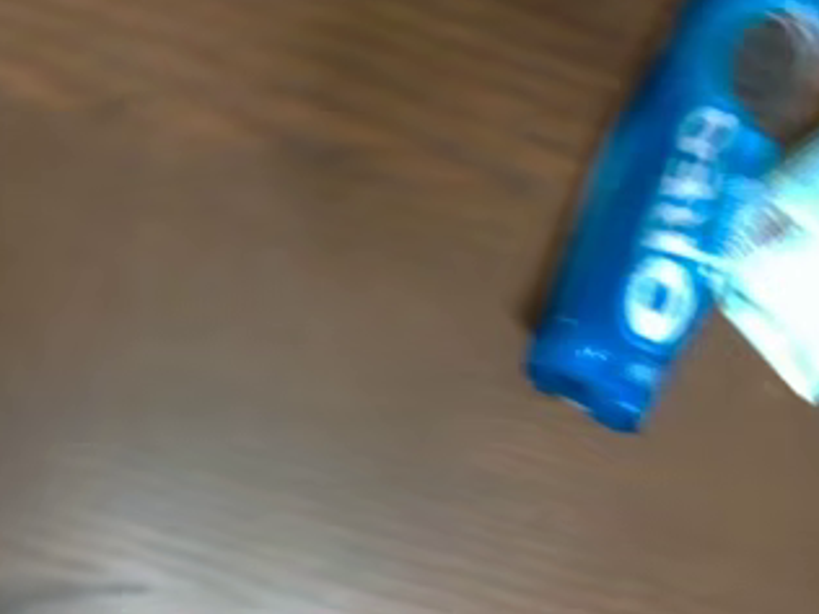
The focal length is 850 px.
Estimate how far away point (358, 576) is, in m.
0.345
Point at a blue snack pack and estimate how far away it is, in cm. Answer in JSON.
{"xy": [688, 154], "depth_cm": 30.1}
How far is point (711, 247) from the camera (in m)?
0.301
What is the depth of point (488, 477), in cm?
34.1
